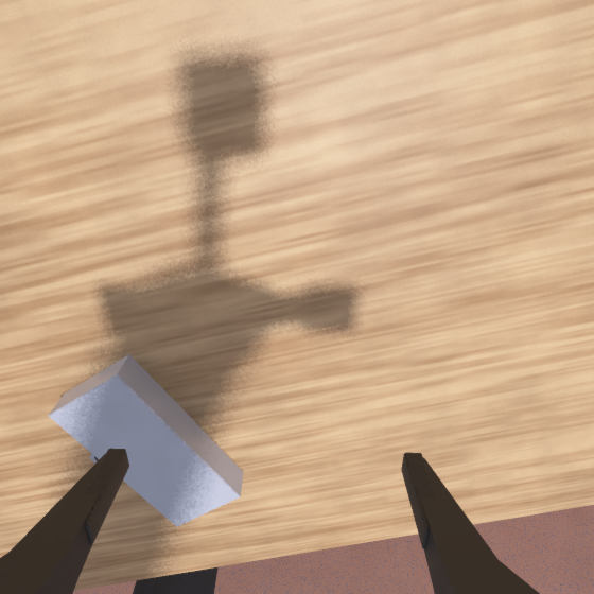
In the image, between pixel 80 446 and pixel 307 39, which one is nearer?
pixel 307 39

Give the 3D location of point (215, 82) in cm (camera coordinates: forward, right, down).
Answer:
(21.0, -4.1, -10.8)

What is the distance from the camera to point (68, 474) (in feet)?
1.06

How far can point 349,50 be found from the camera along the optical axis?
8.07 inches

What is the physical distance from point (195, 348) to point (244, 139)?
0.14 metres

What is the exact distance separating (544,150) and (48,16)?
259 mm

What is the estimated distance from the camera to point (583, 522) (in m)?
0.67

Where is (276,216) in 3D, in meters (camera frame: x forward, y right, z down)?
(0.240, -0.012, -0.046)

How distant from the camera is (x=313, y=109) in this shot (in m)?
0.22

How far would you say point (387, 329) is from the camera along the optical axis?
0.898 ft

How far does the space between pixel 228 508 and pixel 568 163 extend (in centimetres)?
34.2

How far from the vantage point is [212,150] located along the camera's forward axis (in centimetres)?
22.4

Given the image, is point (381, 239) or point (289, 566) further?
point (289, 566)

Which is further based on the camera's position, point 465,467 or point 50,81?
point 465,467

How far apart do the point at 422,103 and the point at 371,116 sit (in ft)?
0.09

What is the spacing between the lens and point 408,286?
261 millimetres

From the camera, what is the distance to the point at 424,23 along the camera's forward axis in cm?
20.1
